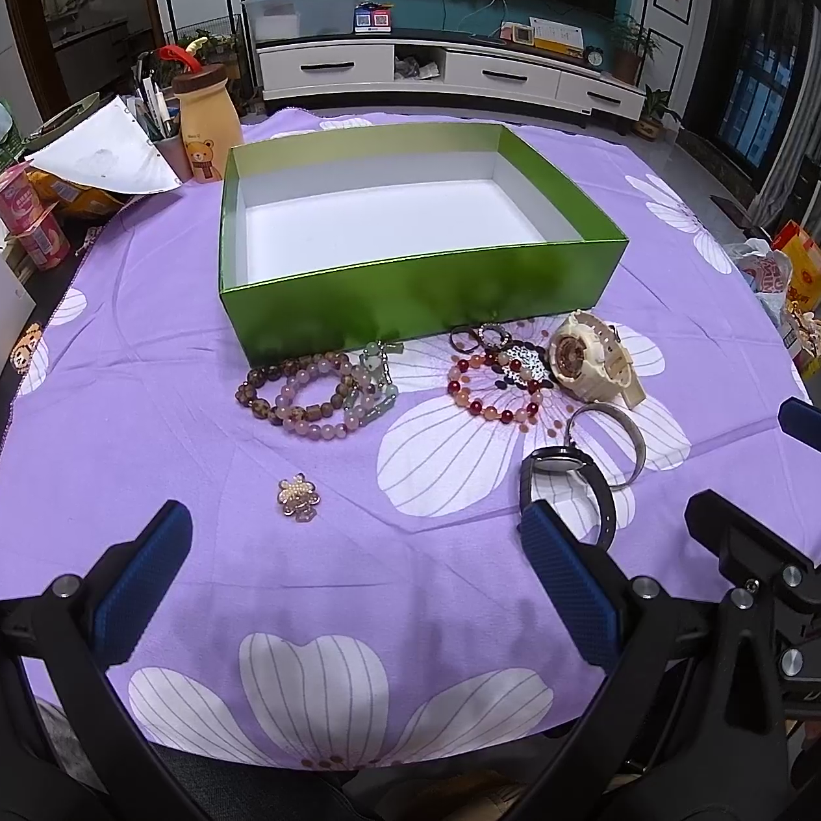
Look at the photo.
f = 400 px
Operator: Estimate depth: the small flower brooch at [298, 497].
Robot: roughly 20.4 cm
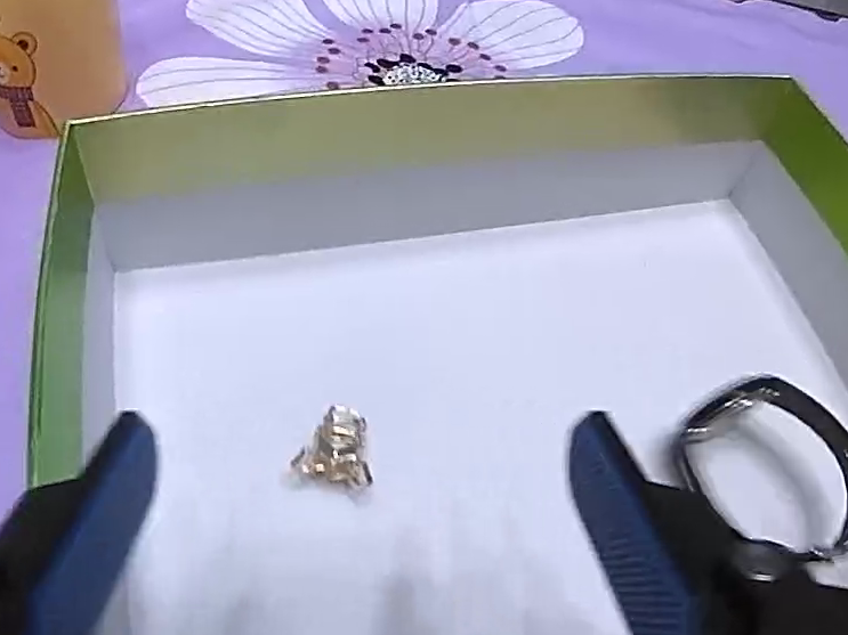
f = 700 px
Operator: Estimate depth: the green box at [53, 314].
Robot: roughly 15.7 cm
